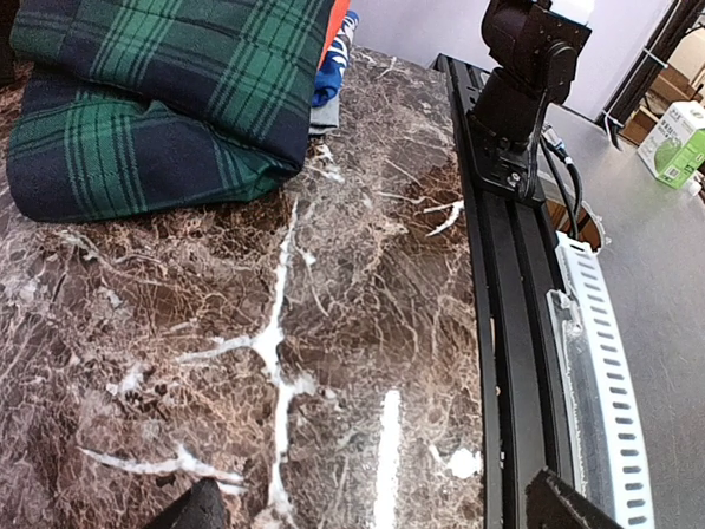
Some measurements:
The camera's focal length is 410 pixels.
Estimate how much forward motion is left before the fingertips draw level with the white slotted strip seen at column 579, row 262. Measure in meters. About 0.215m
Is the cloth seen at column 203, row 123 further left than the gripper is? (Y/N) Y
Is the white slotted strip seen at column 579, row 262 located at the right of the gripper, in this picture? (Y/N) Y
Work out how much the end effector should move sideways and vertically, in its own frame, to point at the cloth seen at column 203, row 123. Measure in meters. 0.092m to the left / 0.087m up
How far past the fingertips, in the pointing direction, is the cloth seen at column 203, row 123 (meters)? About 0.150m
